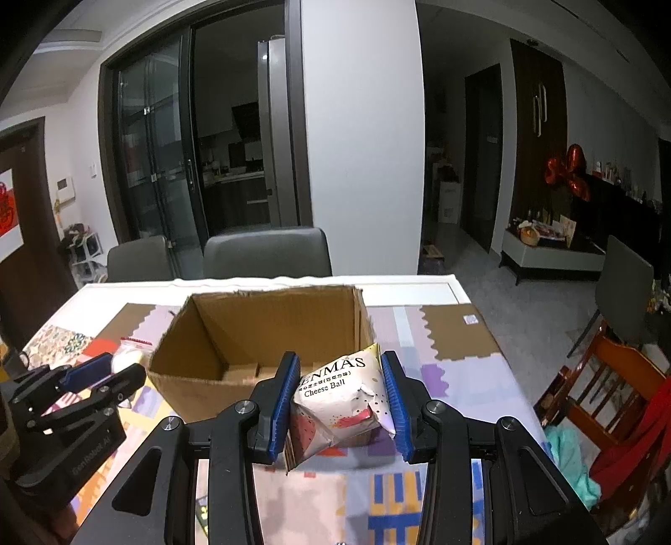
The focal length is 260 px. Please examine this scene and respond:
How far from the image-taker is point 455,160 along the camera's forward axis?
301.3 centimetres

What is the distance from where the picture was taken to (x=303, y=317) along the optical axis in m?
0.344

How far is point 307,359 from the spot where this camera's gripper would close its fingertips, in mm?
272

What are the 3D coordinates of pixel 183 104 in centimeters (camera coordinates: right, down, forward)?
(-94.5, -111.5, 104.5)

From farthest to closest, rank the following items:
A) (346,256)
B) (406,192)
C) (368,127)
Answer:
1. (346,256)
2. (406,192)
3. (368,127)

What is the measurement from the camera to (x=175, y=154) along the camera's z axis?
1254mm

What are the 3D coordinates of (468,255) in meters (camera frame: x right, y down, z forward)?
(1.354, -0.353, 2.472)

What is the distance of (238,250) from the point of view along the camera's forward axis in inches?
27.19

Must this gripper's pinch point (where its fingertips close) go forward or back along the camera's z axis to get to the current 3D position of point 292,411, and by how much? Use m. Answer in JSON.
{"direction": "back", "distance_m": 0.036}

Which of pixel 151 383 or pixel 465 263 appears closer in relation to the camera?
pixel 151 383

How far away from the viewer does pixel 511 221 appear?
1980 millimetres

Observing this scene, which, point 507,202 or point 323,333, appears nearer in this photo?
point 323,333

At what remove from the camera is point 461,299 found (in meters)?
0.550

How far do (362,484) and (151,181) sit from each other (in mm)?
1984

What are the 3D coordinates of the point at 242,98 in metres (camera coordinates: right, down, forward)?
(-1.299, -2.534, 2.582)

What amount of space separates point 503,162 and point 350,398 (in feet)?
9.053

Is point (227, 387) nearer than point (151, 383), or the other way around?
point (227, 387)

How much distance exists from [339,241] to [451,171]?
2684mm

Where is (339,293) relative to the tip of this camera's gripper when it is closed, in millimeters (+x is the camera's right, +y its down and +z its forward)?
(-1, -30, 196)

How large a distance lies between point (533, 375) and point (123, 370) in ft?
5.508

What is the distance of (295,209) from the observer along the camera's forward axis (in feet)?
4.698

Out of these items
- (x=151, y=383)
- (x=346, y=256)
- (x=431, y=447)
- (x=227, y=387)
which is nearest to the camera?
(x=431, y=447)

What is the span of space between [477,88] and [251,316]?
11.444 ft

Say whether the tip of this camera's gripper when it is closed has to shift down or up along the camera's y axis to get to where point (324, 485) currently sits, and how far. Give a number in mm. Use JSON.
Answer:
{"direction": "down", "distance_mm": 195}

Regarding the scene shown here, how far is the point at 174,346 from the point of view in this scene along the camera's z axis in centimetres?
26.3

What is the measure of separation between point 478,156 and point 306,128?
2442 mm

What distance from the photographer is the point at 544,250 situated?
5.535 feet
